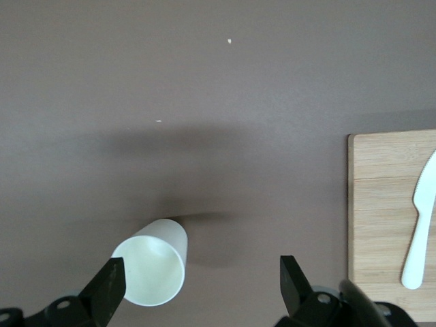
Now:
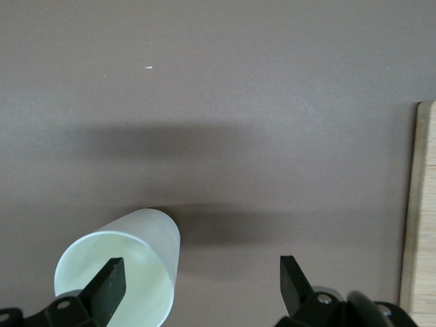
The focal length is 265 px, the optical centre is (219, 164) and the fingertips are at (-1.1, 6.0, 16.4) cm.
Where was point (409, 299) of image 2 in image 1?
[352, 273]
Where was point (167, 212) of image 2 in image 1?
[177, 218]
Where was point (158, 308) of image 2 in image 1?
[171, 289]
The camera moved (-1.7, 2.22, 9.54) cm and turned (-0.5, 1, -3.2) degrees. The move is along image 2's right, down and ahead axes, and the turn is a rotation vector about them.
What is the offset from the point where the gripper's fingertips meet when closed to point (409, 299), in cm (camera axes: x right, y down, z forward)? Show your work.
In image 1: (352, 273)
Lens distortion: small
Corrected for the turn = (352, 273) rotated by (0.5, -1, 3.2) degrees = (340, 276)
Disparity in x = 340 − 409 = -69 px
Pixels from centre = 340 − 219 = 121 px
Depth = (focal length × move right − pixels from centre × move ahead) ÷ disparity = (265 × (-1.7) − 121 × 9.54) ÷ (-69) = (-450.5 − 1154.34) ÷ (-69) = -1604.84 ÷ (-69) = 23.3 cm
Right of the camera ≈ 17.0 cm
Down from the camera ≈ 12.1 cm
From the fingertips = (right, down, depth) − fingertips = (17.0, 12.1, 23.3) − (-1.1, 6.0, 16.4) = (18.1, 6.1, 6.9) cm
Between the fingers? no
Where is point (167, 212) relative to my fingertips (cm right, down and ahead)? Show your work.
In image 1: (177, 218)
Lens distortion: small
Corrected for the turn = (177, 218) rotated by (0.5, -1, 3.2) degrees = (169, 213)
Disparity in x = 169 − 167 = 2 px, too small to triangulate
Depth ≈ 23.9 cm
Right of the camera = (x − centre x) × depth ÷ focal length = (167 − 219) × 23.9 ÷ 265 = -4.7 cm
Down from the camera = (y − centre y) × depth ÷ focal length = (212 − 164) × 23.9 ÷ 265 = 4.3 cm
From the fingertips = (right, down, depth) − fingertips = (-4.7, 4.3, 23.9) − (-1.1, 6.0, 16.4) = (-3.6, -1.7, 7.5) cm
Between the fingers? no
